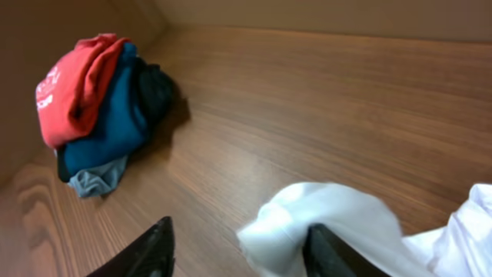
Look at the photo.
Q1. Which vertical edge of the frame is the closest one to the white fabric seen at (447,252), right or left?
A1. right

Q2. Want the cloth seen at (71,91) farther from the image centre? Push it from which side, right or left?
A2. right

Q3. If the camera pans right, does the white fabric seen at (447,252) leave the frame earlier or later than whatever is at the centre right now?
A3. later

